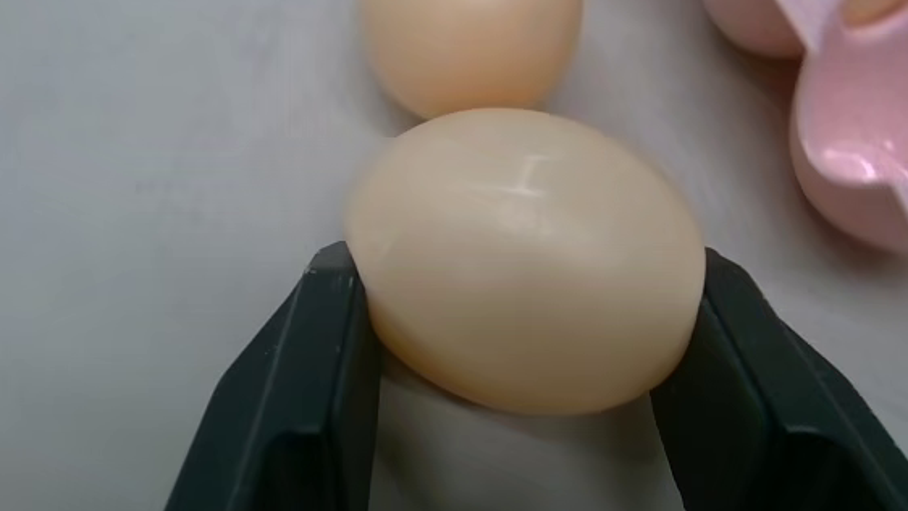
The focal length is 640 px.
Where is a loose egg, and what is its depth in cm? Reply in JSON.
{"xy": [525, 251], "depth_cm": 7.3}
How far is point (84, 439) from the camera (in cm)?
8.5
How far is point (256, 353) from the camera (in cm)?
7.0
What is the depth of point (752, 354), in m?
0.068
